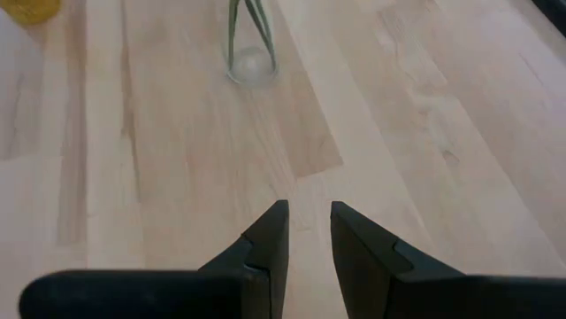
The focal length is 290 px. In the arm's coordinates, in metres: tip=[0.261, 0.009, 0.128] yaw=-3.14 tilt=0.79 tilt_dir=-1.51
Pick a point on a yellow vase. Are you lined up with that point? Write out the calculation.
Yellow vase: pixel (34, 14)
Spot straight below the gripper: (307, 254)
Error right in the picture ≈ -0.317 m
Error up in the picture ≈ 0.266 m
Picture right, in the arm's axes = (cos(yaw), sin(yaw)) = (cos(-3.14), sin(-3.14)) = (-1.000, -0.002)
Picture up, in the arm's axes = (-sin(yaw), cos(yaw)) = (0.002, -1.000)
Move = error right · picture right + error up · picture up = -0.317 · (-1.000, -0.002) + 0.266 · (0.002, -1.000) = (0.318, -0.265) m
Goal = tip + move = (0.261, 0.009) + (0.318, -0.265) = (0.579, -0.256) m
Distance to move = √(0.318² + (-0.265)²) = 0.414 m
Lined up (within 0.02 m)? 0.414 ≥ 0.02, so no
